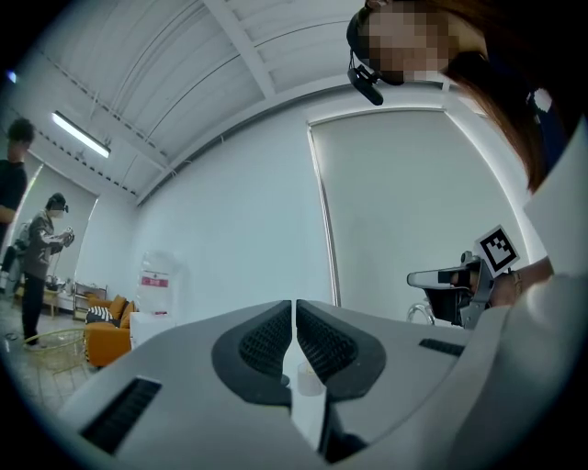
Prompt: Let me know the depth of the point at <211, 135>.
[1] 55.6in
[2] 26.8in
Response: 1

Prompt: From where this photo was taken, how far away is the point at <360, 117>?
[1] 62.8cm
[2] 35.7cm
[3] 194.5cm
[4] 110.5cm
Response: 4

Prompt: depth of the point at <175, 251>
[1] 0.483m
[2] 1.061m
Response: 2

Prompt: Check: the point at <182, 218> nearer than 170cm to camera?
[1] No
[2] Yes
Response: 2

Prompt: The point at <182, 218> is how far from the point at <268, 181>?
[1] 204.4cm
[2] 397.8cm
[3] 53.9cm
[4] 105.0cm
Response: 4

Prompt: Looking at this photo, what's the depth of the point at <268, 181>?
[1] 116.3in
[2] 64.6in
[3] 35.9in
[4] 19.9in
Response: 3

